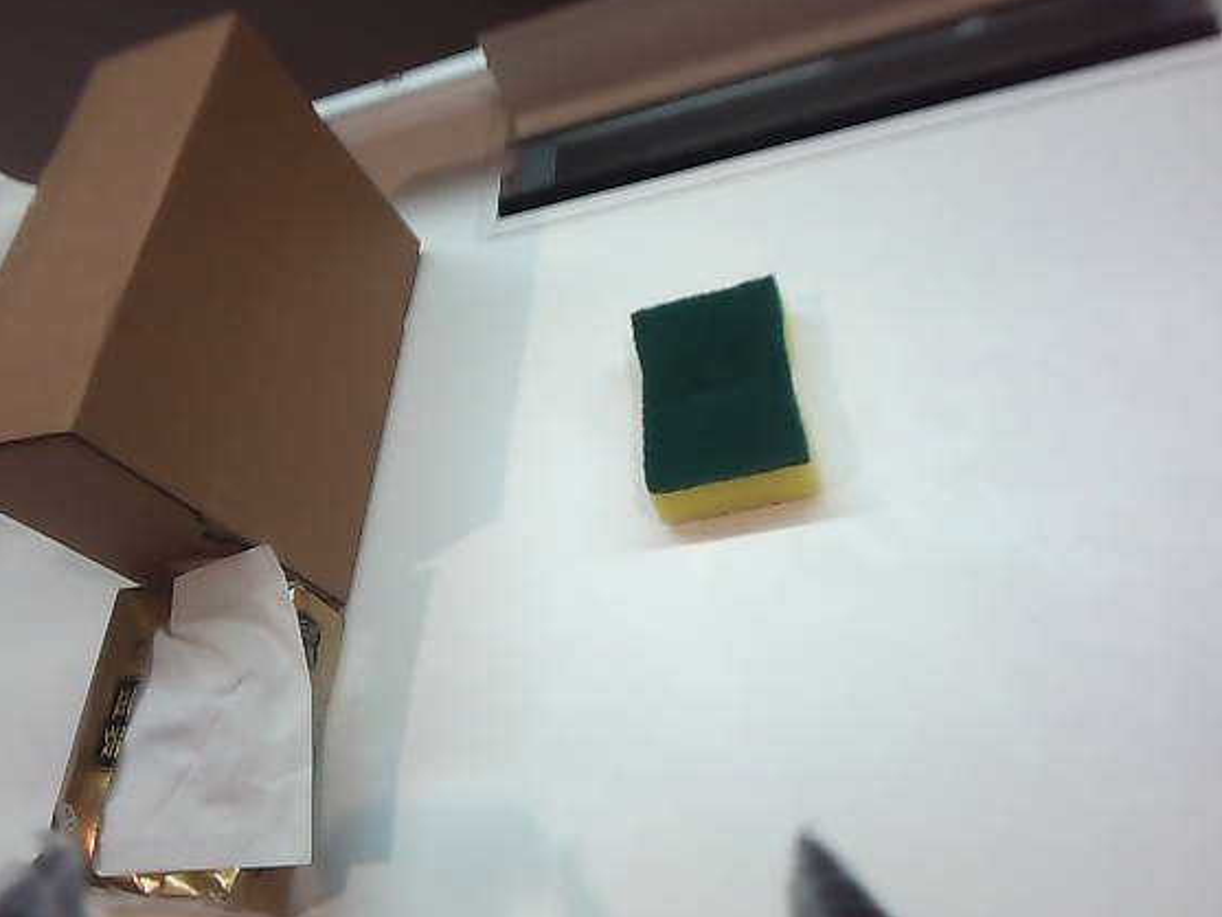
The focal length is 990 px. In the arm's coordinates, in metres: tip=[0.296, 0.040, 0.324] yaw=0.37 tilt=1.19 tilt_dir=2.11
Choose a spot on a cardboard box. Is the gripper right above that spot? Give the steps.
Cardboard box: at (163, 398)
Spot straight below the gripper: below the picture
Offset right in the picture ≈ -0.215 m
Offset up in the picture ≈ 0.218 m
Picture right, in the arm's axes = (cos(yaw), sin(yaw)) = (cos(0.37), sin(0.37)) = (0.932, 0.362)
Picture up, in the arm's axes = (-sin(yaw), cos(yaw)) = (-0.362, 0.932)
Move = offset right · picture right + offset up · picture up = -0.215 · (0.932, 0.362) + 0.218 · (-0.362, 0.932) = (-0.279, 0.125) m
Goal = tip + move = (0.296, 0.040) + (-0.279, 0.125) = (0.017, 0.165) m
Length of the move = √((-0.279)² + 0.125²) = 0.306 m
Lined up (within 0.02 m)? 0.306 ≥ 0.02, so no
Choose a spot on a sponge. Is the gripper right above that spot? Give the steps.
Sponge: at (725, 433)
Spot straight below the gripper: below the picture
Offset right in the picture ≈ -0.017 m
Offset up in the picture ≈ 0.229 m
Picture right, in the arm's axes = (cos(yaw), sin(yaw)) = (cos(0.37), sin(0.37)) = (0.932, 0.362)
Picture up, in the arm's axes = (-sin(yaw), cos(yaw)) = (-0.362, 0.932)
Move = offset right · picture right + offset up · picture up = -0.017 · (0.932, 0.362) + 0.229 · (-0.362, 0.932) = (-0.099, 0.207) m
Goal = tip + move = (0.296, 0.040) + (-0.099, 0.207) = (0.197, 0.247) m
Length of the move = √((-0.099)² + 0.207²) = 0.229 m
Lined up (within 0.02 m)? 0.229 ≥ 0.02, so no
